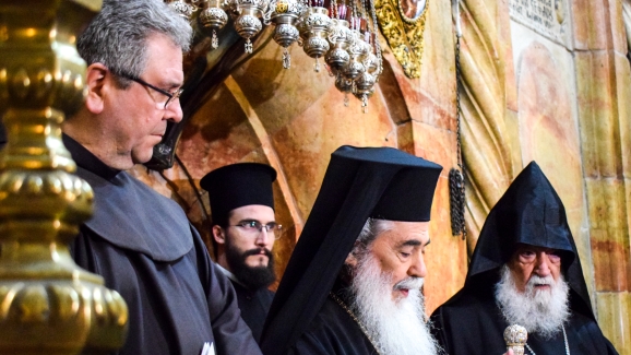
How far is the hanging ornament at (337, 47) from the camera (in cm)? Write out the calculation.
Endpoints: (344, 19), (335, 75)
Physical span ≈ 25.0 cm
Span in pixels = √((344 - 335)² + (75 - 19)²) = 57 px
Focal length ≈ 1010 px
Distance = focal length × physical span / span in pixels = 1010 × 25.0 / 57 = 443.0 cm
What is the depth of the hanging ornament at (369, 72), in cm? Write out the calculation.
Endpoints: (377, 33), (358, 98)
Physical span ≈ 31.8 cm
Span in pixels = √((377 - 358)² + (98 - 33)²) = 68 px
Distance = focal length × physical span / span in pixels = 1010 × 31.8 / 68 = 472.3 cm
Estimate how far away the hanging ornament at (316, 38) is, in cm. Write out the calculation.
Endpoints: (319, 5), (316, 71)
Physical span ≈ 28.2 cm
Span in pixels = √((319 - 316)² + (71 - 5)²) = 66 px
Distance = focal length × physical span / span in pixels = 1010 × 28.2 / 66 = 431.5 cm
